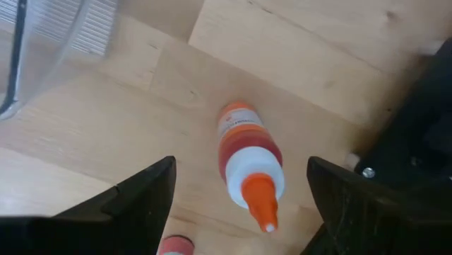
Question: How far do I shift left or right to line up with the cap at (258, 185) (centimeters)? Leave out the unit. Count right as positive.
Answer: +0.3

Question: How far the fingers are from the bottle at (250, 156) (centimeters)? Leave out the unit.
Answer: 0.6

